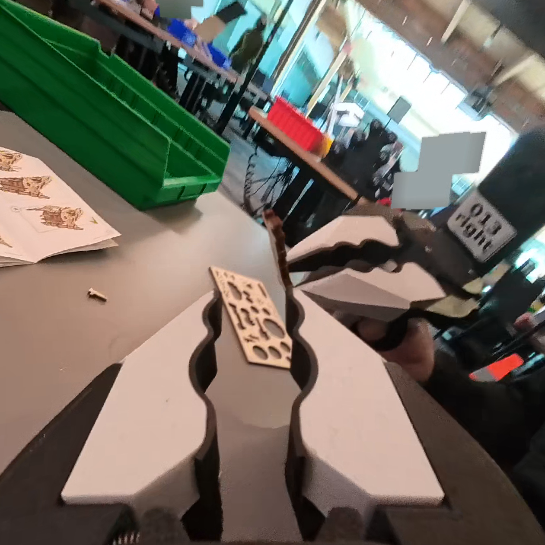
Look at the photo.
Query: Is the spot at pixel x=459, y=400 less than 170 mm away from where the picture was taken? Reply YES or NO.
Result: NO.
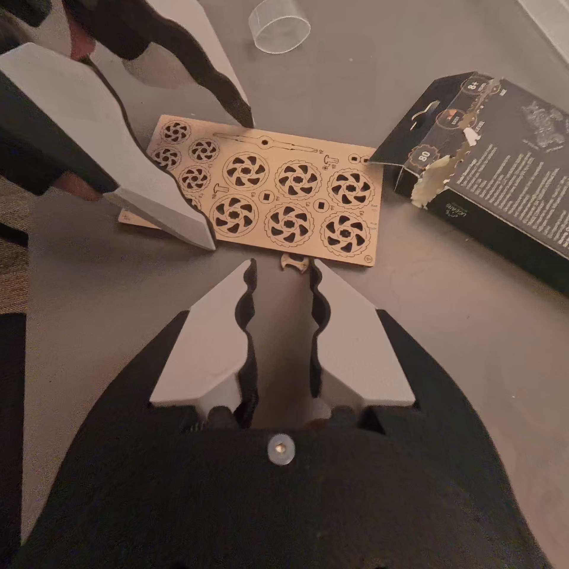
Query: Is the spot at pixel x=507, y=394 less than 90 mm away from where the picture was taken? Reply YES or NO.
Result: NO.
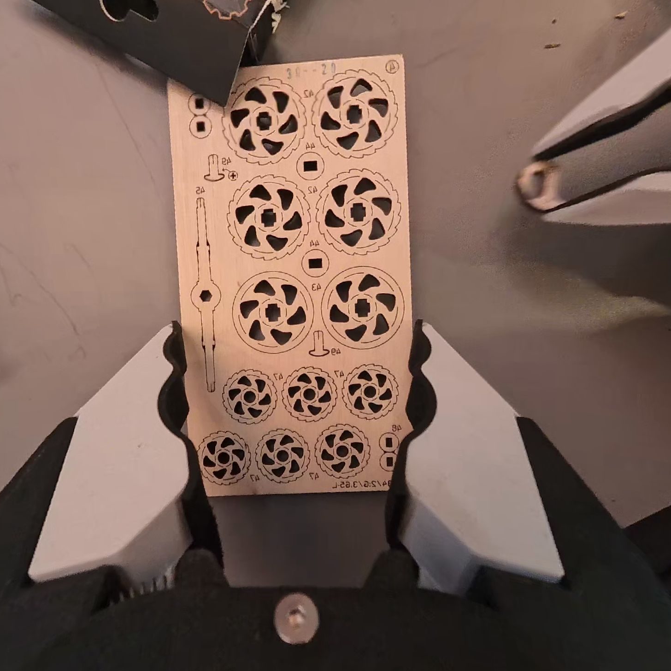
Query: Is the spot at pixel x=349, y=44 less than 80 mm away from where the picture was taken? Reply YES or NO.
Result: NO.
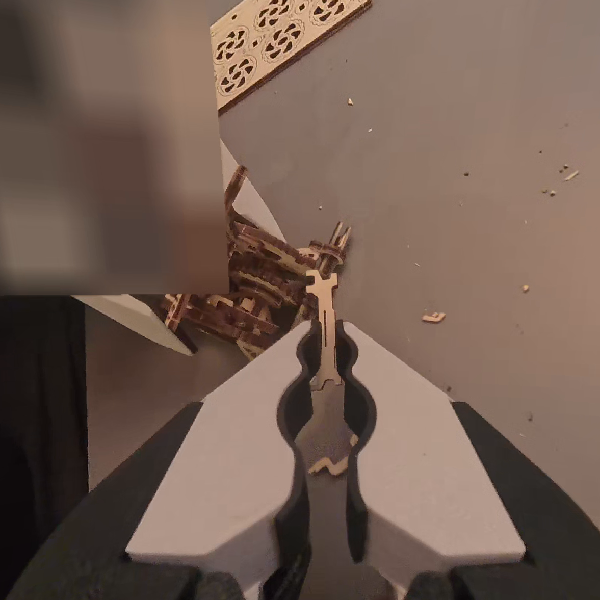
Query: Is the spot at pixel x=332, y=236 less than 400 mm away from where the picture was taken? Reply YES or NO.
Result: YES.
